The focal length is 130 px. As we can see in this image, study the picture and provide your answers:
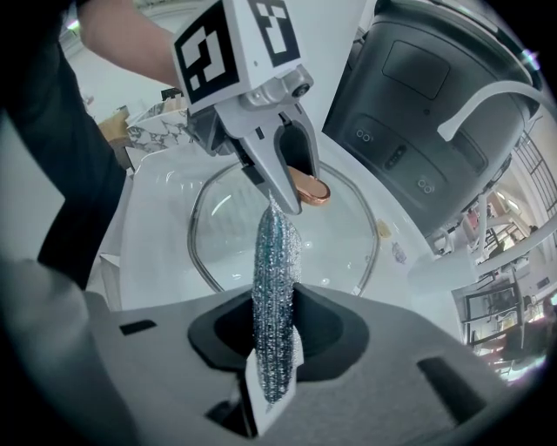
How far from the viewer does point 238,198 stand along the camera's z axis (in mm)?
221

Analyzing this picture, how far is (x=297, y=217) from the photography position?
0.216 meters

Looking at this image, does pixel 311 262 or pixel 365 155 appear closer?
pixel 311 262

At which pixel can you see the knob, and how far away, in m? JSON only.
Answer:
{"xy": [311, 189], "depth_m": 0.143}

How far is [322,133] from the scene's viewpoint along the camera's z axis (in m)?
0.353

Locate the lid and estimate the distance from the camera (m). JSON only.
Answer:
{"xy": [236, 253], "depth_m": 0.173}

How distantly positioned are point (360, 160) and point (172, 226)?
1.715 ft

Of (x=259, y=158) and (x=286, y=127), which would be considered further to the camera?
(x=286, y=127)

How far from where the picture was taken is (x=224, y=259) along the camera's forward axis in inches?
6.49

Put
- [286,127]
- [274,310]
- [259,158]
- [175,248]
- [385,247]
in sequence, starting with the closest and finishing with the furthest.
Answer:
[274,310] → [259,158] → [286,127] → [175,248] → [385,247]

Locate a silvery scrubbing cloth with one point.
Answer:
[276,297]

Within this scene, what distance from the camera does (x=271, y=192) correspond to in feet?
0.409

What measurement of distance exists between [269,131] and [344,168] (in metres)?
0.257

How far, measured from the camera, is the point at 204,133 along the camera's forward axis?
8.7 cm

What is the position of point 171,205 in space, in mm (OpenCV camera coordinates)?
(-180, -21, 176)

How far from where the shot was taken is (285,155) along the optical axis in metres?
0.162

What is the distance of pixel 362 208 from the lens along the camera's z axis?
0.772ft

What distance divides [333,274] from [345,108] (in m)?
0.511

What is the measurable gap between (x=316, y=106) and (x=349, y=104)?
136 mm

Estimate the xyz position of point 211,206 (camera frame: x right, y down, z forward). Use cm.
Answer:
(-11.5, -2.0, 20.2)
